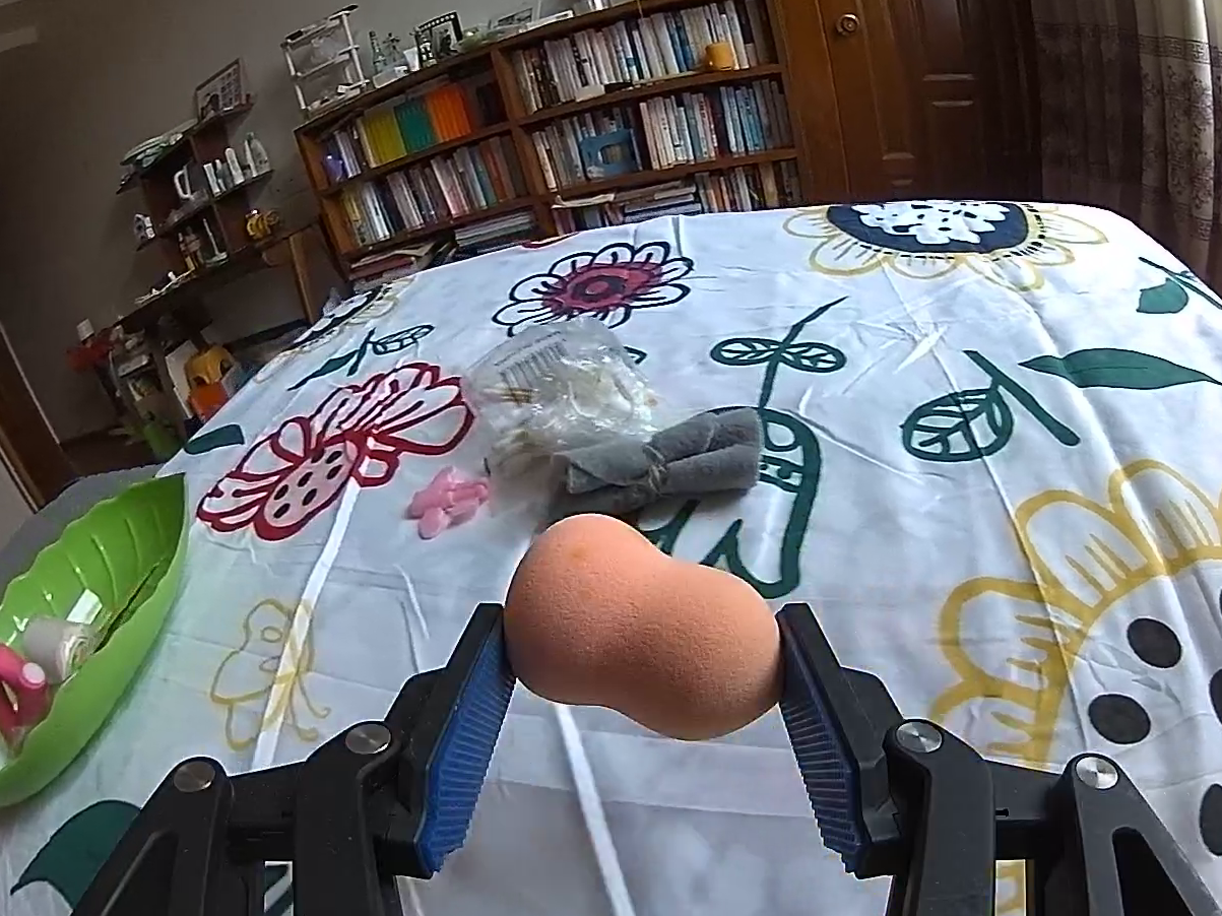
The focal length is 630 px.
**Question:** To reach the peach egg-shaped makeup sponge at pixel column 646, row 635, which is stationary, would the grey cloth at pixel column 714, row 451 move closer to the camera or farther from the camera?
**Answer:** closer

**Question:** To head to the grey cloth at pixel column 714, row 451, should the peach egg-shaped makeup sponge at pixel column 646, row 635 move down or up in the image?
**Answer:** up

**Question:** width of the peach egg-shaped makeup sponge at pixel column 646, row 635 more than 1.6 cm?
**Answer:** yes

